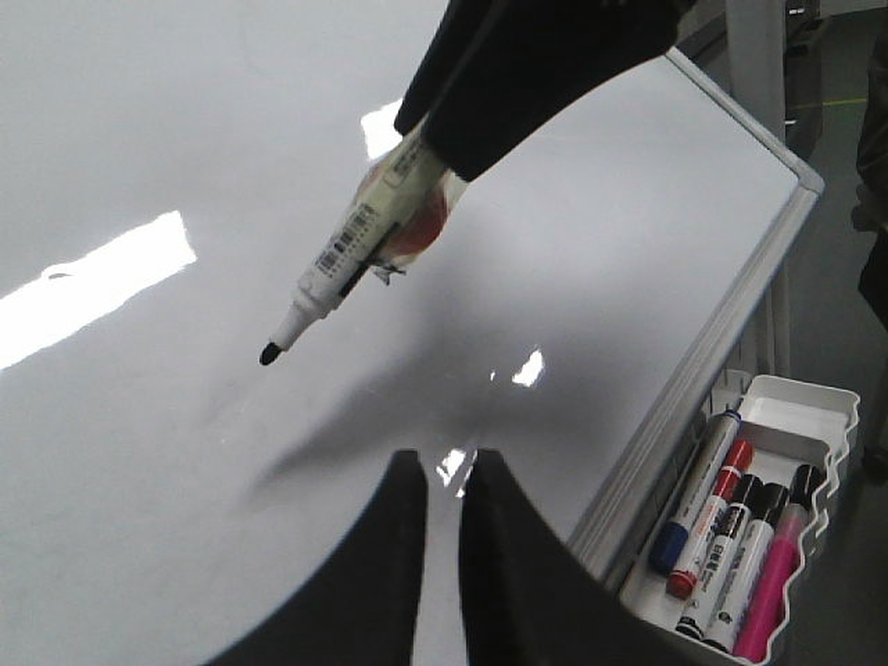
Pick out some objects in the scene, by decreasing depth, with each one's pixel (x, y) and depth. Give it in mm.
white plastic tray: [790, 423], 564 mm
whiteboard: [169, 169], 277 mm

